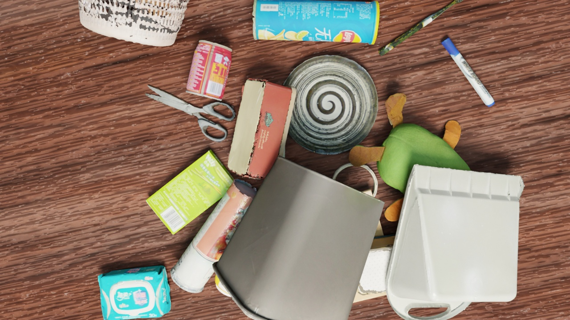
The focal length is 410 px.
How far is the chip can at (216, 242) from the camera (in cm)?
74.6
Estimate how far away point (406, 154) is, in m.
0.673
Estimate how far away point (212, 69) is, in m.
0.693
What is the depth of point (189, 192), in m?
0.758
